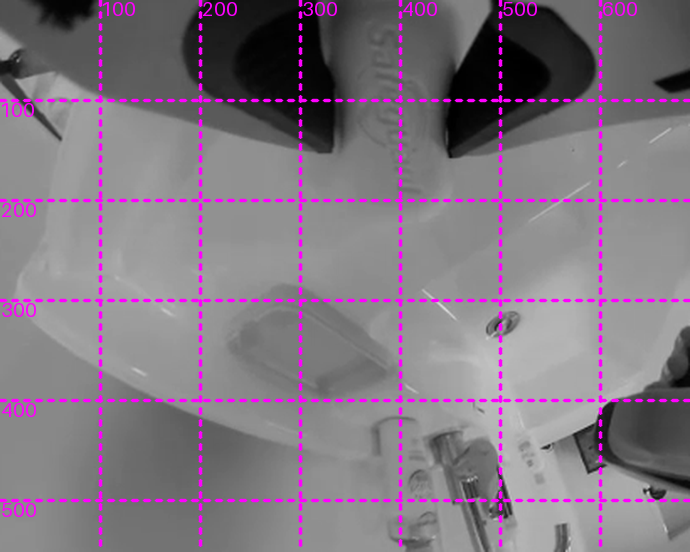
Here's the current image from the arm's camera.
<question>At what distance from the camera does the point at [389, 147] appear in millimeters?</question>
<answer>89</answer>
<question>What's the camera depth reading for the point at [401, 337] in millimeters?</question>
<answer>237</answer>
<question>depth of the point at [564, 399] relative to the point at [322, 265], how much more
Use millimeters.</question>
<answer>265</answer>
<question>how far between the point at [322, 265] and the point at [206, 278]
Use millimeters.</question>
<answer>77</answer>
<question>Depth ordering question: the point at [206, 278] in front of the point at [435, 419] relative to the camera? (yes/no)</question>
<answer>yes</answer>
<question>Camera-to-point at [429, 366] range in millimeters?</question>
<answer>266</answer>
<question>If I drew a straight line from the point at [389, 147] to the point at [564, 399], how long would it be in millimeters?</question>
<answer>681</answer>
